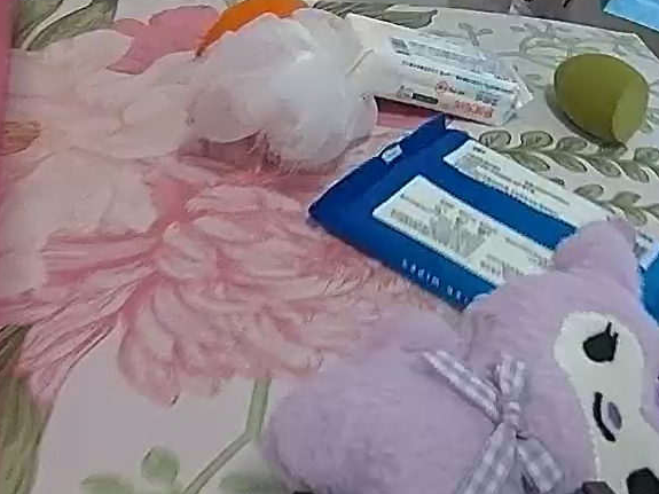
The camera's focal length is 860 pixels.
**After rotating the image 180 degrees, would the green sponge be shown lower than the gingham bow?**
Yes

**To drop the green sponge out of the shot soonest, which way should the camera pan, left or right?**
Left

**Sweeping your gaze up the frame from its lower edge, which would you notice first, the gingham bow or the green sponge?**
The gingham bow

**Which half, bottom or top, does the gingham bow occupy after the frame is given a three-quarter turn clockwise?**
Top

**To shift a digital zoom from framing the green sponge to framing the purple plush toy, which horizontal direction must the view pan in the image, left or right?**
Left

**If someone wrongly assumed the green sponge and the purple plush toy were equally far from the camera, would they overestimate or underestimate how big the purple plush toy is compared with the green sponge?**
Overestimate

